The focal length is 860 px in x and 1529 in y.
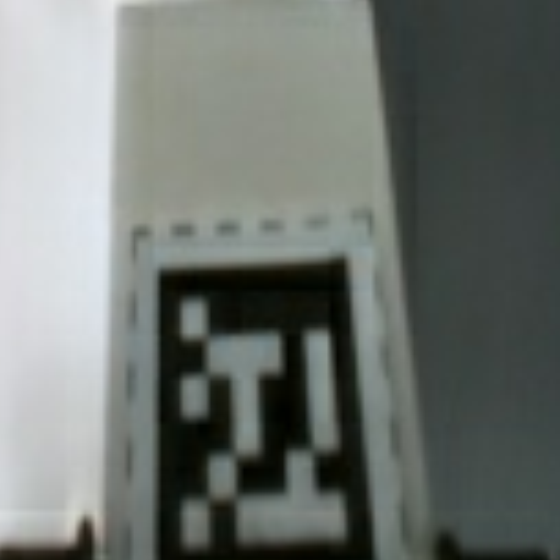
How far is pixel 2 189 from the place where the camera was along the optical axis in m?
0.230

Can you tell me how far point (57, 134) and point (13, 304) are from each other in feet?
0.103

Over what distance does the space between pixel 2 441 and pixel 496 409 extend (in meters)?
0.150

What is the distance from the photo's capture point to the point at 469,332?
27.0 cm

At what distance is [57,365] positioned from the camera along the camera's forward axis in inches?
9.67

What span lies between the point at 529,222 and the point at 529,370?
0.028 meters

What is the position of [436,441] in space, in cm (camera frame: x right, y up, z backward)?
(4.8, -2.8, -27.8)

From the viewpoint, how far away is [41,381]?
0.246m

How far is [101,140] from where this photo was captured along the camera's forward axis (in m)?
0.232

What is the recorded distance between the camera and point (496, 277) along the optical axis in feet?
0.872

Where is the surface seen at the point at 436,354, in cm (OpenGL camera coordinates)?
(4.7, -1.2, -27.0)

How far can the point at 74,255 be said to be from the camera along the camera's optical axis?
0.783ft

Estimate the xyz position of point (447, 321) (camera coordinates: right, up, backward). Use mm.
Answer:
(50, -7, -268)

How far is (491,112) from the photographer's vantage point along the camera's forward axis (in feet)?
0.824

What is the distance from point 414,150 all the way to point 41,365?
112mm

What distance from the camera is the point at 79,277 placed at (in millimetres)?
240

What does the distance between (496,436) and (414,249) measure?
1.88 inches

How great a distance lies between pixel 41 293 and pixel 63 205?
1.6cm
